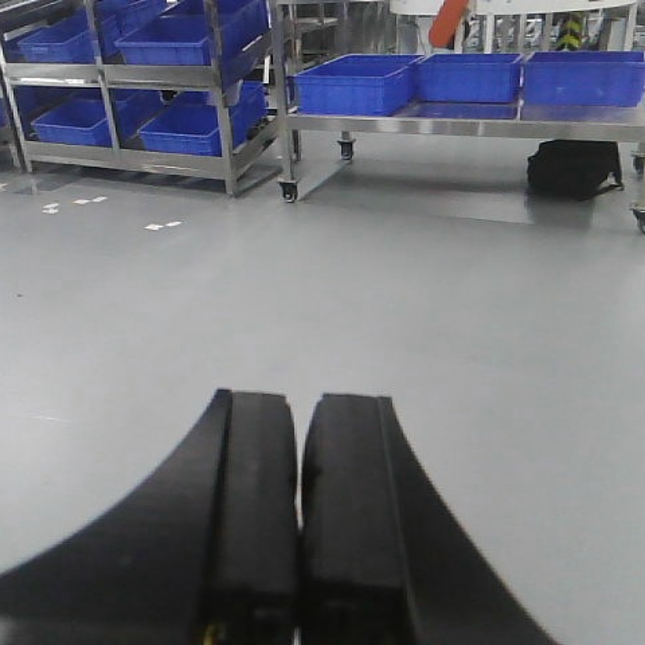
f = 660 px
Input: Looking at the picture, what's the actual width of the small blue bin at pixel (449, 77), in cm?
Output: about 20.1 centimetres
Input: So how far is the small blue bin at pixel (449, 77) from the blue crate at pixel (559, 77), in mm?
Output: about 428 millimetres
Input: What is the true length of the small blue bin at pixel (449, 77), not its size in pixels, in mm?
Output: about 407 millimetres
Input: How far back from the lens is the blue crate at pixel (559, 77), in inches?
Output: about 103.6 inches
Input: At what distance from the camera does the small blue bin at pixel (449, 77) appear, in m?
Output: about 2.793 metres
